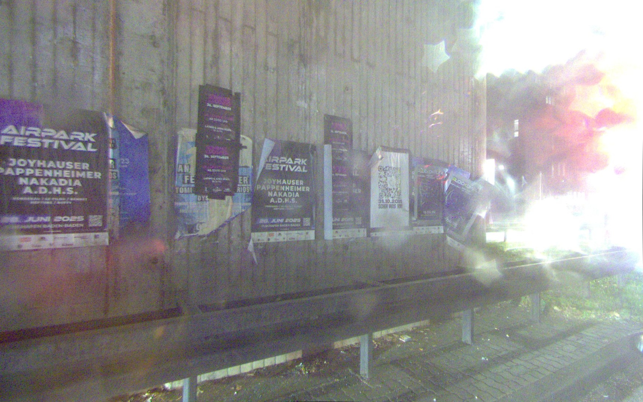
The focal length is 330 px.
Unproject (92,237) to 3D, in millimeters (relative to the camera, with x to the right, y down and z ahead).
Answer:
(-1490, 211, 2127)

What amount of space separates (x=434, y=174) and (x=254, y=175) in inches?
88.3

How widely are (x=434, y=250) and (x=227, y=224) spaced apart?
248cm

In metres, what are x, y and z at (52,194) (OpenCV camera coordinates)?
(-1.65, -0.05, 2.00)

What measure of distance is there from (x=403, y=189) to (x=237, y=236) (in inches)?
74.4

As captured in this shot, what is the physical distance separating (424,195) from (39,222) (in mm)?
3422

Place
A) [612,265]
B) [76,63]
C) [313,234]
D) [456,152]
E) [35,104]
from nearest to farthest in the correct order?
1. [35,104]
2. [76,63]
3. [313,234]
4. [456,152]
5. [612,265]

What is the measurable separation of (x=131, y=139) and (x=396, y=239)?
262 centimetres

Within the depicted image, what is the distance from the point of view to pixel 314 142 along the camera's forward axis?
3019 mm

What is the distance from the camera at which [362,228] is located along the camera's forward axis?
3.35 metres

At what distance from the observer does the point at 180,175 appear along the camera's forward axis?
2.42m

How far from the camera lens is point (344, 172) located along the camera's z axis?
3201 millimetres

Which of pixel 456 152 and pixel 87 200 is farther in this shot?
pixel 456 152

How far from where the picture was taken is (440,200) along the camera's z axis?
3.92 m

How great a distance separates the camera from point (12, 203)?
1.91m

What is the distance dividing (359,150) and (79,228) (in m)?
2.34

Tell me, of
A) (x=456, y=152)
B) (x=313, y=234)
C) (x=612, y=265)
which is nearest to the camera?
(x=313, y=234)

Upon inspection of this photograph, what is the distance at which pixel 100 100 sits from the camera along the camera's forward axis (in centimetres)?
215

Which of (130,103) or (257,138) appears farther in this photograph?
(257,138)

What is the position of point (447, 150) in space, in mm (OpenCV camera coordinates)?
(1516, -628, 4058)

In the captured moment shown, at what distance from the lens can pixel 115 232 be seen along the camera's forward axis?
2197 mm

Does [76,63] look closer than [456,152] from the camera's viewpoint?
Yes

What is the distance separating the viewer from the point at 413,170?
3729 mm
